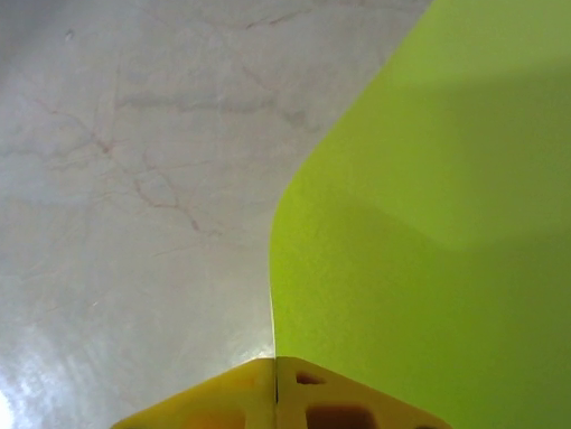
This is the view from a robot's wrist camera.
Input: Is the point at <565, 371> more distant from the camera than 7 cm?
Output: yep
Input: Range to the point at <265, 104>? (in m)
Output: 0.139 m
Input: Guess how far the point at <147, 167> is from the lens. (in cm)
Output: 15.6 cm
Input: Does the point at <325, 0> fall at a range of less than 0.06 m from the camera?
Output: nope
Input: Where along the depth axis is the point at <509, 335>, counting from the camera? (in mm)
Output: 104 mm
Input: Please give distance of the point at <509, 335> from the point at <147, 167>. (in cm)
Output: 12.3 cm
